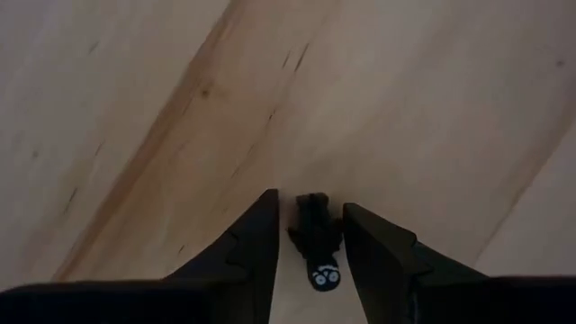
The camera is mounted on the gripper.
sideways and up-down end effector shift to the small black trinket (centimetres): left: 0.1 / down: 0.8
the small black trinket distance to camera (centimetres): 10.7
